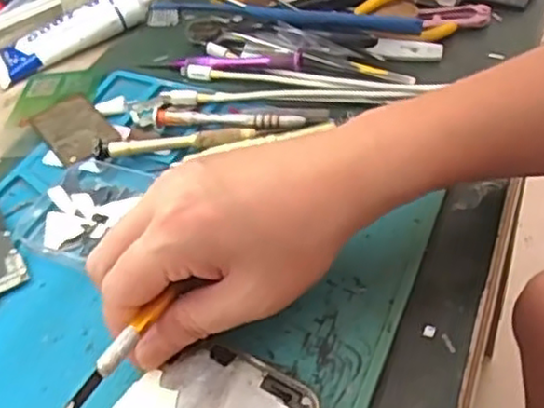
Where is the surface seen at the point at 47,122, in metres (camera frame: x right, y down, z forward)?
(-0.140, -0.054, 0.448)

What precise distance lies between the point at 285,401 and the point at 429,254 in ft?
0.348

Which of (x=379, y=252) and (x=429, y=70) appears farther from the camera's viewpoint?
(x=429, y=70)

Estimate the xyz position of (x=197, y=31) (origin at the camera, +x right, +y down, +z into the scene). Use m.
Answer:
(-0.053, -0.127, 0.496)

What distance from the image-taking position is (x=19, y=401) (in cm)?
32.8

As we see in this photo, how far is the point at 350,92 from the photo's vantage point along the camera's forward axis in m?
0.435

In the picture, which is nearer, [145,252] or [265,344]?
[145,252]

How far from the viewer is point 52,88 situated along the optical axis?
477 mm

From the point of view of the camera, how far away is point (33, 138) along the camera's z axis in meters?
0.443

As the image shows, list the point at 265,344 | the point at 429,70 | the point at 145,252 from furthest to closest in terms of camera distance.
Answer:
the point at 429,70 > the point at 265,344 > the point at 145,252

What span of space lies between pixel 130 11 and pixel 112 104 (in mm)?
96

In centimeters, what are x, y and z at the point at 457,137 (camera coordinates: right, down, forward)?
(8.3, -3.0, 29.3)

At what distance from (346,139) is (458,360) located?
110mm

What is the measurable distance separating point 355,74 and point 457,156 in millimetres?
168

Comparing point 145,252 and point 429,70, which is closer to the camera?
point 145,252

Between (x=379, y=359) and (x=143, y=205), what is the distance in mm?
125

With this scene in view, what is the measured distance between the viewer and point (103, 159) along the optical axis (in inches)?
16.22

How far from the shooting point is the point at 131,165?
416 millimetres

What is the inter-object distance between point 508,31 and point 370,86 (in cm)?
11.9

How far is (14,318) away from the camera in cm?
35.7

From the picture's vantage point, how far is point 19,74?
49.7 centimetres

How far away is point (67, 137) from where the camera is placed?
0.435 meters

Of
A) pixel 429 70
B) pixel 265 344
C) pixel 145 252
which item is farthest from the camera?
pixel 429 70
